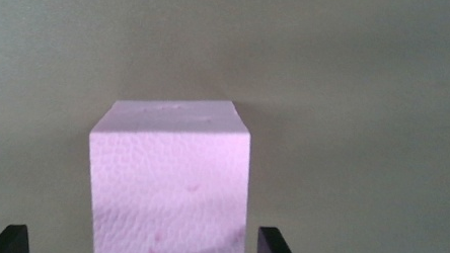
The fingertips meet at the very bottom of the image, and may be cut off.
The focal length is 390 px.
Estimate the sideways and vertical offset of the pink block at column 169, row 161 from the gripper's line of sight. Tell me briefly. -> 1.1 centimeters right and 4.3 centimeters up, then it's aligned.
